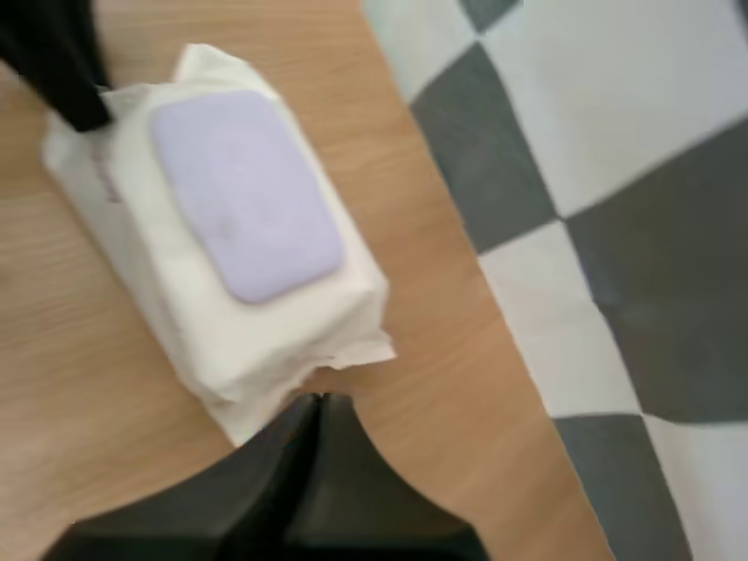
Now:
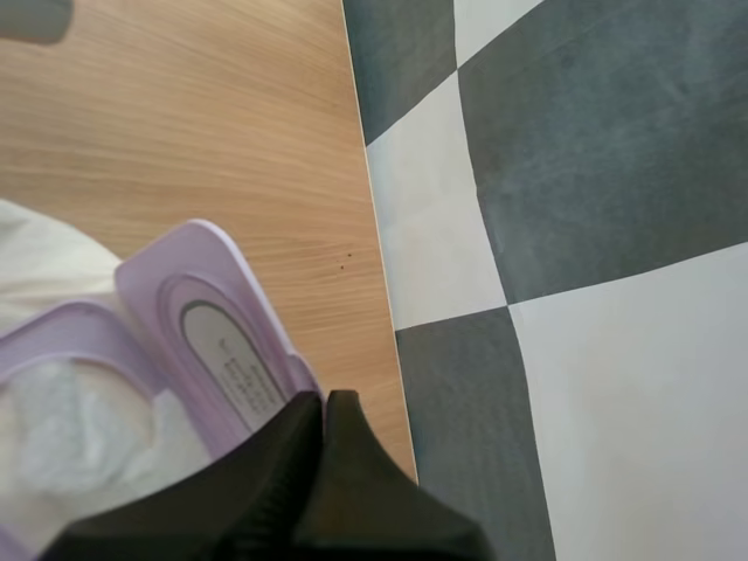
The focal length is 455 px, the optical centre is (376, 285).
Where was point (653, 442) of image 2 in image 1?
[577, 76]
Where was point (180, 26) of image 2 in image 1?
out of view
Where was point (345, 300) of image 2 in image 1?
[355, 84]
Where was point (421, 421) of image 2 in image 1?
[441, 169]
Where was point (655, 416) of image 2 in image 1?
[573, 58]
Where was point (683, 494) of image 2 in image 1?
[600, 97]
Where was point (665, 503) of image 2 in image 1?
[593, 111]
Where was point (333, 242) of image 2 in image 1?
[333, 46]
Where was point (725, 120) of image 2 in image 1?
out of view
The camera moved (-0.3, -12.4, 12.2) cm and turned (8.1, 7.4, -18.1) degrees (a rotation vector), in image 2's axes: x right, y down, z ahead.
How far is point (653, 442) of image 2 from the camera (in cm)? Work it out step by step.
In image 1: (577, 76)
Lens distortion: small
With the camera's turn undone = (577, 76) rotated by (-8.1, -7.4, 18.1) degrees = (544, 213)
Disparity in y = 213 - 442 = -229 px
Pixels from centre = 213 - 285 = -72 px
Depth = (focal length * move down - pixels from centre * move ahead) / disparity = (455 * (-12.4) - (-72) * 12.2) / (-229) = (-5642 - (-878.4)) / (-229) = -4763.6 / (-229) = 20.8 cm
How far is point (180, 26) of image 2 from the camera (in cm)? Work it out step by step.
In image 1: out of view, so can't triangulate
Depth by eye ~ 20.8 cm
